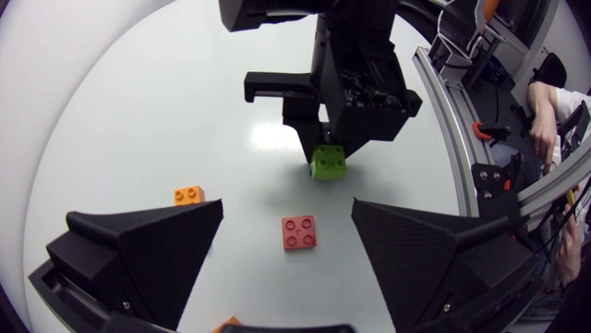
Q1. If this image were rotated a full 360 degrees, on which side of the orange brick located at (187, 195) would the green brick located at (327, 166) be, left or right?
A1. right

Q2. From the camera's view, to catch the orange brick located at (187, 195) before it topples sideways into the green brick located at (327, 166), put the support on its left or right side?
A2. right

